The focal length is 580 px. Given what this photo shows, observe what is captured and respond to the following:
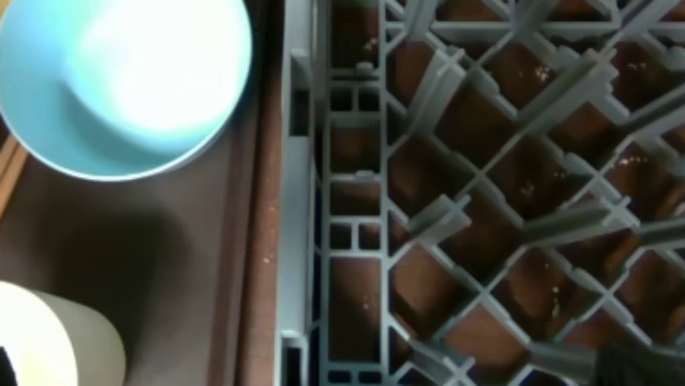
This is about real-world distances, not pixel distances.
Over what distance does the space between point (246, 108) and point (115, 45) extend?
0.08 meters

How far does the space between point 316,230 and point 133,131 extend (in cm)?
10.7

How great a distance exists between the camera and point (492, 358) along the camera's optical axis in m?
0.27

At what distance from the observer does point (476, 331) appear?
10.86 inches

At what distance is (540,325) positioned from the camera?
11.01 inches

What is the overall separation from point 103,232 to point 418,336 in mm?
161

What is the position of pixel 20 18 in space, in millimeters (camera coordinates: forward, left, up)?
(257, 150, 81)

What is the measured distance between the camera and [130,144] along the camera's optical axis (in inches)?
11.32

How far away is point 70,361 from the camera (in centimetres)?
19.2

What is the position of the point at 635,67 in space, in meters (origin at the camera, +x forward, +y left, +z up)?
(0.305, -0.147, 0.063)

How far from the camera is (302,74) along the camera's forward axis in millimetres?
205

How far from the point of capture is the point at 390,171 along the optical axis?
287 millimetres

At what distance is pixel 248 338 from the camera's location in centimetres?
27.5

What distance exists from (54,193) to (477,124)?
216mm

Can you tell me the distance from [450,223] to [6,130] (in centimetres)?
23.2

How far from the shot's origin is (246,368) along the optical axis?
0.894ft

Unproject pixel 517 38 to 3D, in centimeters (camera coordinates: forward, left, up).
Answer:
(30.2, -8.8, 7.8)

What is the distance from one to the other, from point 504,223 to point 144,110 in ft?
0.62
